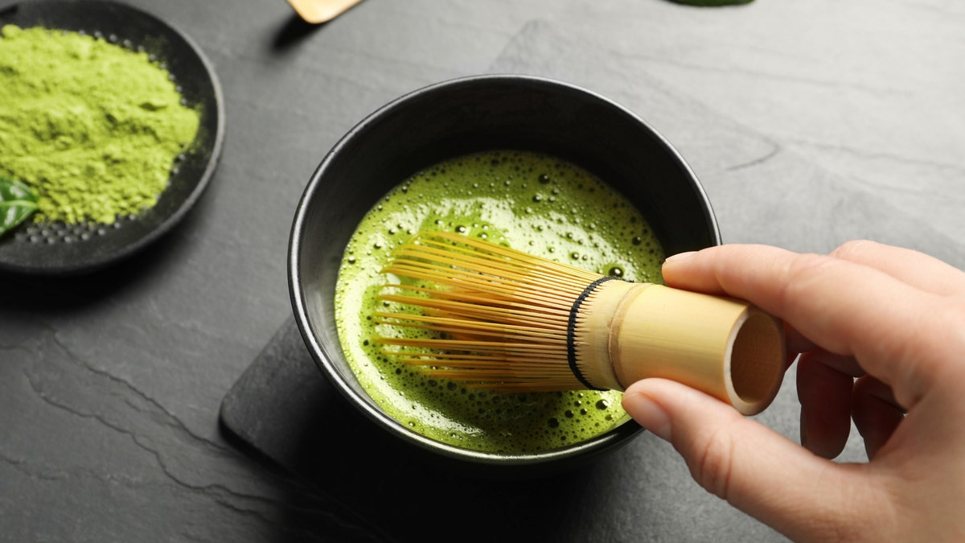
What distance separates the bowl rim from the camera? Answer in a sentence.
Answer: That's 26.7 centimeters.
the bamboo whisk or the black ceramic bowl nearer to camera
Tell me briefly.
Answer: Going with the bamboo whisk.
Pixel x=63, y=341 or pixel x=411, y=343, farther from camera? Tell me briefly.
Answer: Pixel x=63, y=341, I'd say.
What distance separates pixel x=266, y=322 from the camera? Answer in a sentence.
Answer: I'd estimate 37.3 centimeters.
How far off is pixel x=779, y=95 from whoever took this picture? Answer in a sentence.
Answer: It's roughly 41.5 centimeters from the lens.
